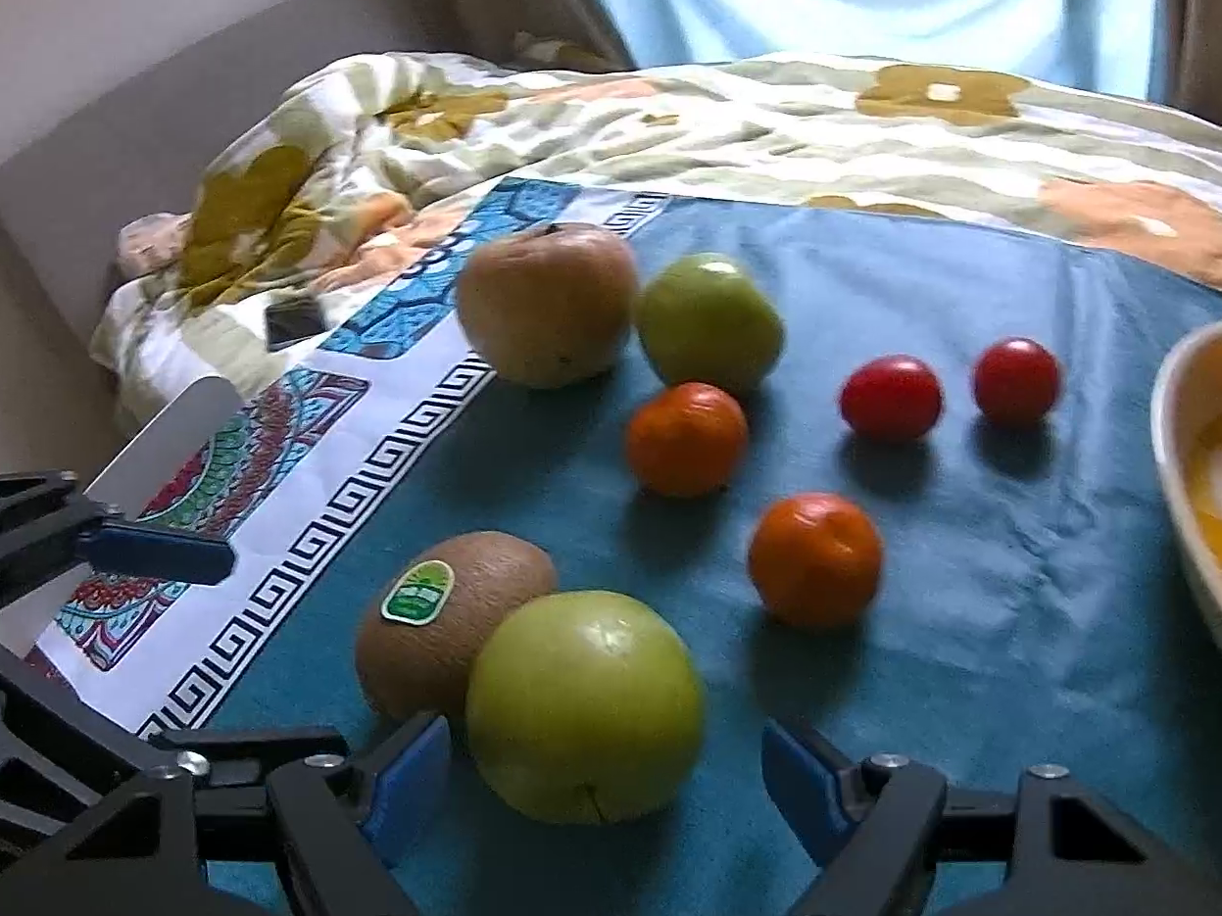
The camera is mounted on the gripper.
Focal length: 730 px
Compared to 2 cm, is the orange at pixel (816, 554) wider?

Yep.

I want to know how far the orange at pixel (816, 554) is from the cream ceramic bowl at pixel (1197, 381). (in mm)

160

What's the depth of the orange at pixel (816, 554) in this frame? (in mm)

178

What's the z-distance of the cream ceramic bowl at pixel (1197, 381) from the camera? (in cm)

18

